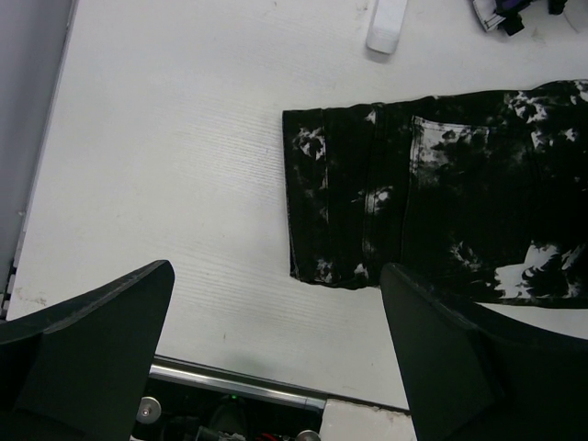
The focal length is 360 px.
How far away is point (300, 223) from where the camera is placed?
1.131 ft

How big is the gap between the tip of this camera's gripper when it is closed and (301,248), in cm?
19.4

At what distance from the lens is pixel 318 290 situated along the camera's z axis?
39.1 centimetres

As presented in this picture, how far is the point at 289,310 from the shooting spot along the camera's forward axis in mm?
390

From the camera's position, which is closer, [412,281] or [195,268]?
[412,281]

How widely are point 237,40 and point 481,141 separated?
276 millimetres

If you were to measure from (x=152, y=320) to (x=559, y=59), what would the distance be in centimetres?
48.7

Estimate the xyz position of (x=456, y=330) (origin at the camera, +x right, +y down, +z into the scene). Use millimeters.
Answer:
(38, 24, 83)

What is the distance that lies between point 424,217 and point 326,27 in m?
0.225

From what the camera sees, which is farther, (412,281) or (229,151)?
(229,151)

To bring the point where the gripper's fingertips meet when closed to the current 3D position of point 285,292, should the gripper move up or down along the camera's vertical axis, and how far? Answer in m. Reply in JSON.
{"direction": "down", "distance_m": 0.055}

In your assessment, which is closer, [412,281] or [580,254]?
[412,281]

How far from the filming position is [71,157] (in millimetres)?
373

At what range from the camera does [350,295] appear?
0.393m

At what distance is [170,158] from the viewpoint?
1.237 ft

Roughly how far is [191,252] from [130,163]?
11.2cm

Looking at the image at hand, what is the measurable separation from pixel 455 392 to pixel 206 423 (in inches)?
10.18

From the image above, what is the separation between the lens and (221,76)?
37.6cm

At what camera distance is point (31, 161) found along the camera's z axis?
14.77 inches

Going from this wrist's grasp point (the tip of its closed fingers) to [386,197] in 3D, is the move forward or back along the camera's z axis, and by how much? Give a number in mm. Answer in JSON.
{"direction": "forward", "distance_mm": 207}

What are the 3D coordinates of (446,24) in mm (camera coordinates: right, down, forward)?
(168, -218, 384)

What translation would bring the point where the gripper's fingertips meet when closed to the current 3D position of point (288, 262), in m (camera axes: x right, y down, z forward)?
(0.003, 0.022, 0.238)

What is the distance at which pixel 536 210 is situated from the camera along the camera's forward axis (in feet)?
1.230

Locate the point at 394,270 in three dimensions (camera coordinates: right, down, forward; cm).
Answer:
(3.9, 1.7, 13.4)
